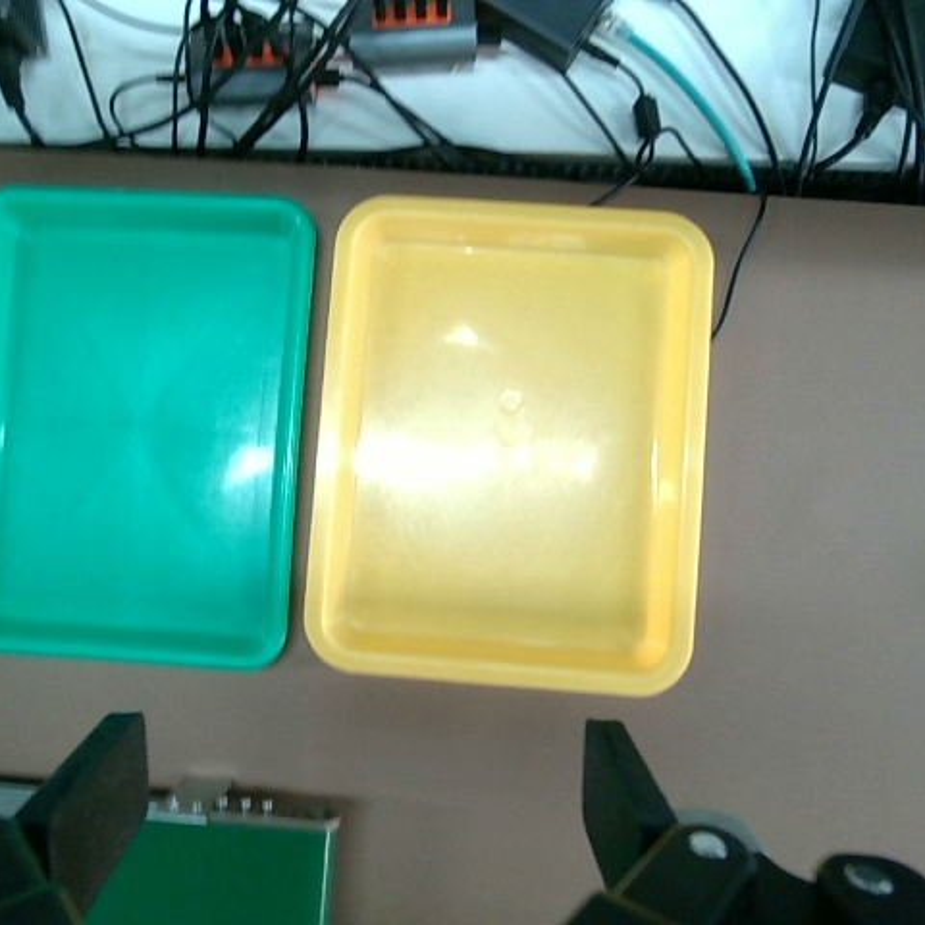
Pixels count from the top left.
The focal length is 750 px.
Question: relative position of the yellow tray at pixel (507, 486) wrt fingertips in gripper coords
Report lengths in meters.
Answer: Right by 0.077m / up by 0.001m / forward by 0.376m

